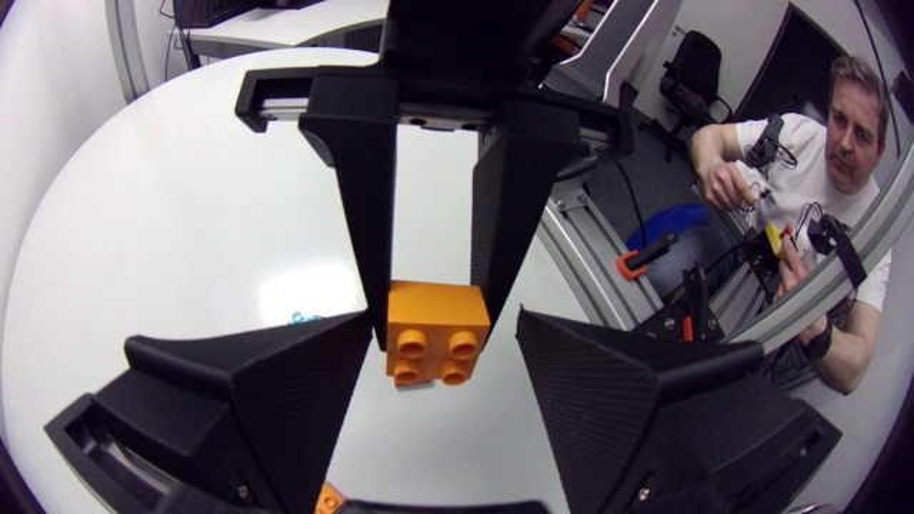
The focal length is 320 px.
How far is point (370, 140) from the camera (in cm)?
9.1
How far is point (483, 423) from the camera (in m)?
0.24
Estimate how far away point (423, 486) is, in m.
0.20
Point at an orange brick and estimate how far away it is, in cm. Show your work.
Location: (434, 331)
Opposite edges: (385, 332), (485, 338)
Span in the image = √((485 − 385)² + (338 − 332)²) = 100 px
Actual span ≈ 3.1 cm
Distance from the camera = focal length × actual span / span in the image = 320 × 3.1 / 100 = 9.9 cm
